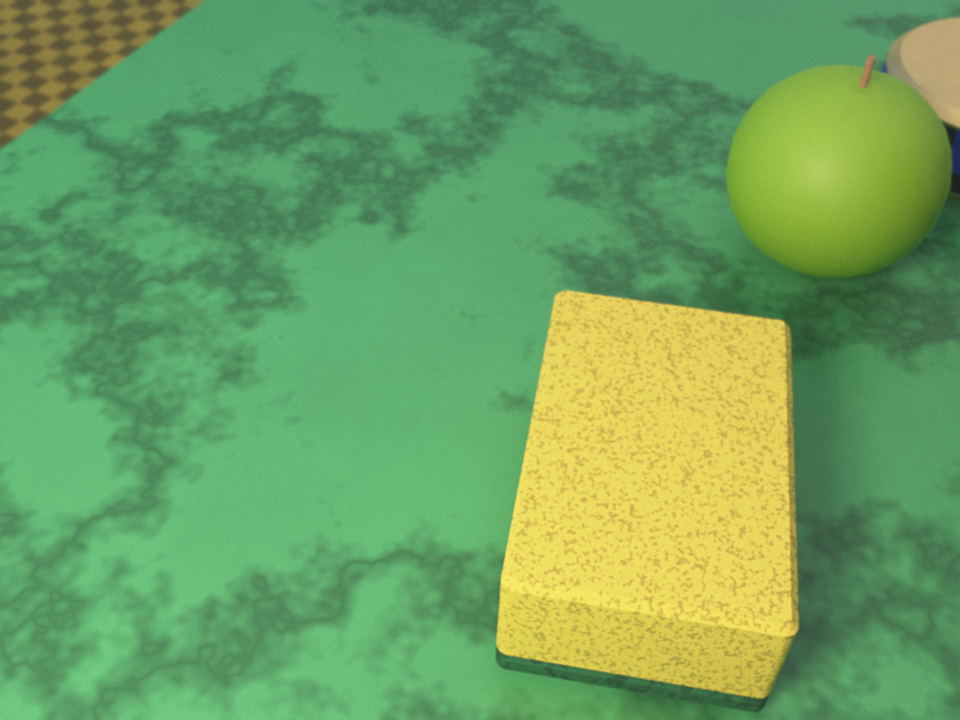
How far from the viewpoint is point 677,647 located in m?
0.26

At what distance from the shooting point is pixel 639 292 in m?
0.38

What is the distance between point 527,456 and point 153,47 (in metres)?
0.29

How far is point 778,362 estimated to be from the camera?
0.995 ft

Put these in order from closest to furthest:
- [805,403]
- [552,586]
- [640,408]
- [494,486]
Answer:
[552,586]
[640,408]
[494,486]
[805,403]

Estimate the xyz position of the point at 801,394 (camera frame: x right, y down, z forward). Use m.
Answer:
(0.099, 0.011, 0.347)

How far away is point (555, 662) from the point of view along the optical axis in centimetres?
27.1

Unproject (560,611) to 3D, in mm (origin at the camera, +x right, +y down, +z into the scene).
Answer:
(18, 57, 255)

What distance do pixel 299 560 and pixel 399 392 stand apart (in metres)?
0.07

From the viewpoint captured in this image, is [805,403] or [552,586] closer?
[552,586]

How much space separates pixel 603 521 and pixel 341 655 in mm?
75

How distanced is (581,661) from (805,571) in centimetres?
7.3

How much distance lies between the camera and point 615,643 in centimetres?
26.0

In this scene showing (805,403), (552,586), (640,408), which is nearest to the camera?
(552,586)

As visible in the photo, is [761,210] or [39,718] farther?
[761,210]

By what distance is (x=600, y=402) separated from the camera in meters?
0.29

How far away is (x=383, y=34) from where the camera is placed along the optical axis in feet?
1.61

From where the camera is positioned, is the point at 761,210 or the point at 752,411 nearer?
the point at 752,411

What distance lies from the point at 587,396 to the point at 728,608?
0.225 feet

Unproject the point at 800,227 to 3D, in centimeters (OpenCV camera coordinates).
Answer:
(10.0, -4.1, 35.2)

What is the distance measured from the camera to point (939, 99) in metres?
0.40

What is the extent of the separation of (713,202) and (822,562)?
0.16 metres

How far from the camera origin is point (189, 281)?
0.38 meters
